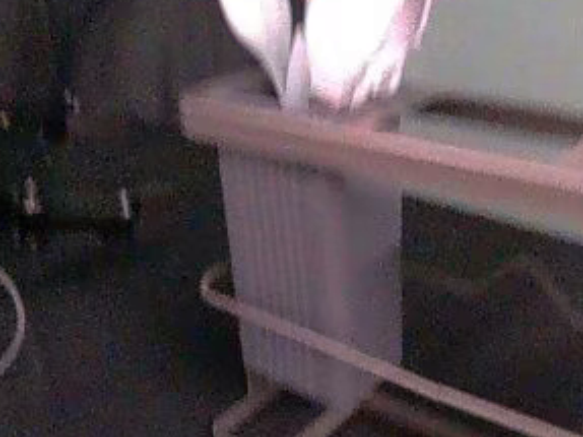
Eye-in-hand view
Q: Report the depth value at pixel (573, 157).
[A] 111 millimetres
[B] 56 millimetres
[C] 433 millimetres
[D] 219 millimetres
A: D
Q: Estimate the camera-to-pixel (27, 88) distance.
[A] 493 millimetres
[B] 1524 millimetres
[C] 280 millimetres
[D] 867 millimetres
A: D
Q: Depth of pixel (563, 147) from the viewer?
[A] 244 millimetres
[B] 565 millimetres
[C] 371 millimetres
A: A
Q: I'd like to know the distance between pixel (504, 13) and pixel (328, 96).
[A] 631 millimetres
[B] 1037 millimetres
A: A
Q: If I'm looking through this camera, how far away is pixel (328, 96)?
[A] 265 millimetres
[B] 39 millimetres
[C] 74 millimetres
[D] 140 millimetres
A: A
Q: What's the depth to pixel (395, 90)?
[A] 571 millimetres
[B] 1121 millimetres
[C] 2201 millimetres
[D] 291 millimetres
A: D
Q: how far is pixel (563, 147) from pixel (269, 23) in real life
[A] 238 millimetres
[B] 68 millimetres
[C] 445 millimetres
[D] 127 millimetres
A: D
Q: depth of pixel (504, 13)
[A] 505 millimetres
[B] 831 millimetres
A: B
